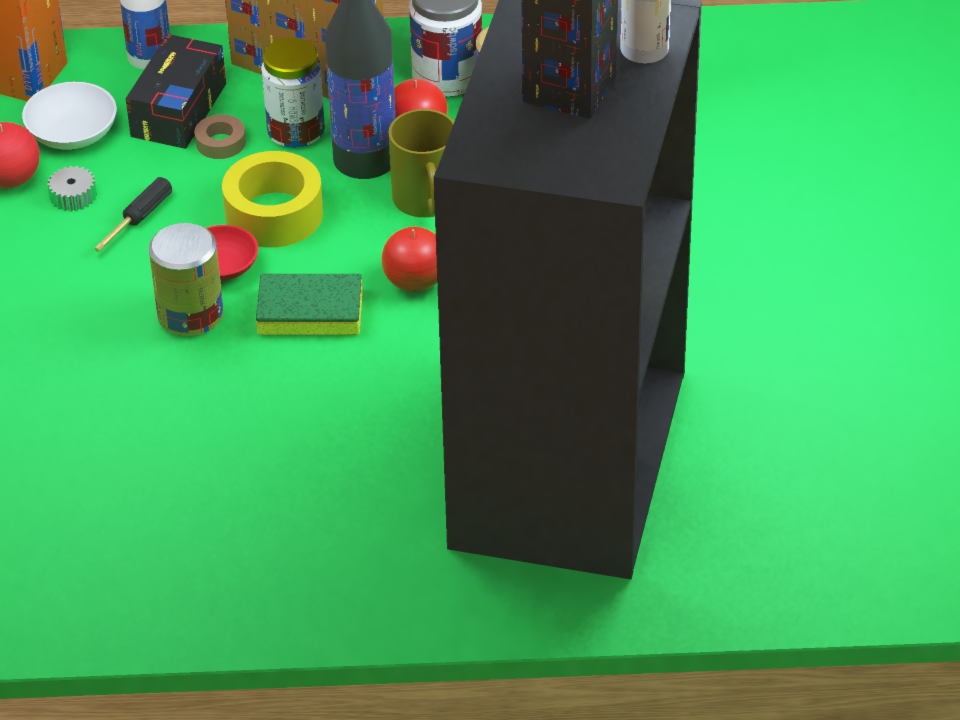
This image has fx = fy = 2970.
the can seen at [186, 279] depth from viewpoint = 10.6 ft
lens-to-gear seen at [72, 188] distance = 11.3 ft
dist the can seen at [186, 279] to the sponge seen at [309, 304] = 0.5 ft
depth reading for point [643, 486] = 10.2 ft
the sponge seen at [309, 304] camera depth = 10.8 ft
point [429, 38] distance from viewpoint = 11.5 ft
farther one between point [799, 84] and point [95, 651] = Point [799, 84]
